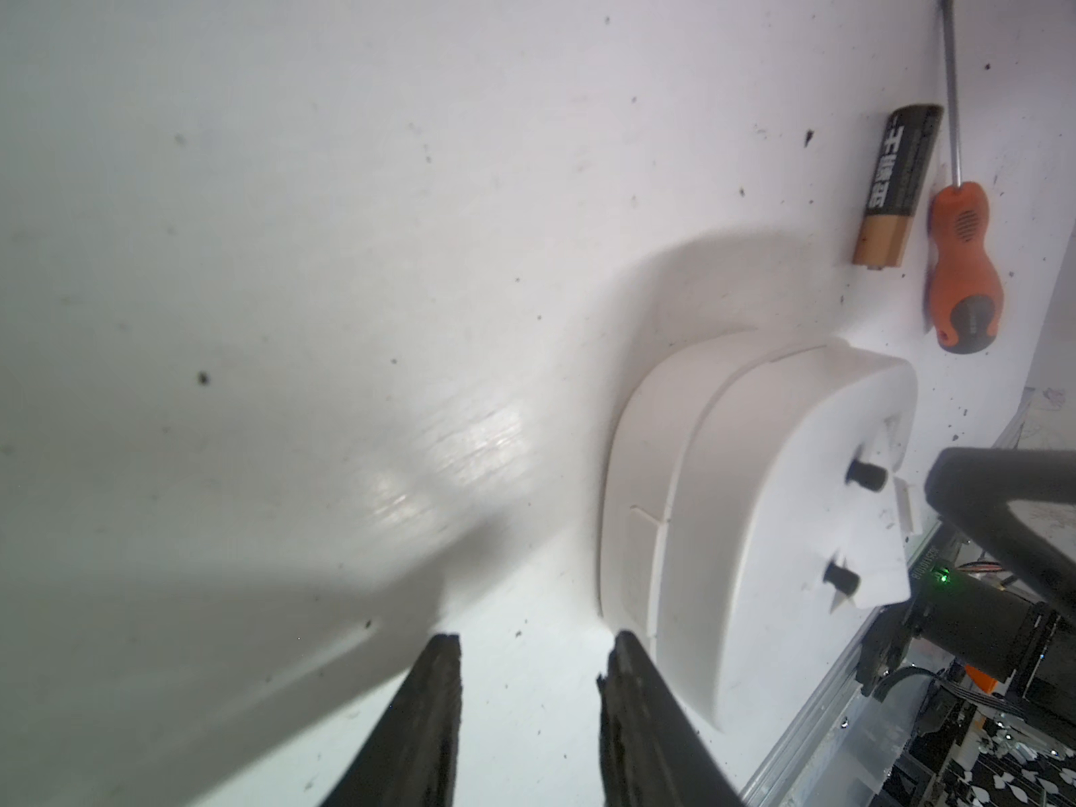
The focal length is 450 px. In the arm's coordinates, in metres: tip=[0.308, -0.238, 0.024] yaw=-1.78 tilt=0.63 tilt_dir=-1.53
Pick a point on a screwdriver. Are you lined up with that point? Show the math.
Screwdriver: at (964, 298)
Spot straight below the gripper: (500, 607)
Gap right in the image ≈ 0.242 m
Gap up in the image ≈ 0.050 m
Image right, in the arm's axes = (cos(yaw), sin(yaw)) = (cos(-1.78), sin(-1.78)) = (-0.208, -0.978)
Image up, in the arm's axes = (-sin(yaw), cos(yaw)) = (0.978, -0.208)
Move = gap right · image right + gap up · image up = 0.242 · (-0.208, -0.978) + 0.050 · (0.978, -0.208) = (-0.001, -0.247) m
Target = tip + move = (0.308, -0.238) + (-0.001, -0.247) = (0.307, -0.485) m
Distance to move = √((-0.001)² + (-0.247)²) = 0.247 m
Lined up (within 0.02 m)? 0.247 ≥ 0.02, so no
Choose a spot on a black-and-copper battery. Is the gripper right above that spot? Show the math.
Black-and-copper battery: at (914, 122)
Spot straight below the gripper: (500, 607)
Gap right in the image ≈ 0.154 m
Gap up in the image ≈ 0.110 m
Image right, in the arm's axes = (cos(yaw), sin(yaw)) = (cos(-1.78), sin(-1.78)) = (-0.208, -0.978)
Image up, in the arm's axes = (-sin(yaw), cos(yaw)) = (0.978, -0.208)
Move = gap right · image right + gap up · image up = 0.154 · (-0.208, -0.978) + 0.110 · (0.978, -0.208) = (0.076, -0.173) m
Target = tip + move = (0.308, -0.238) + (0.076, -0.173) = (0.384, -0.411) m
Distance to move = √(0.076² + (-0.173)²) = 0.189 m
Lined up (within 0.02 m)? 0.189 ≥ 0.02, so no
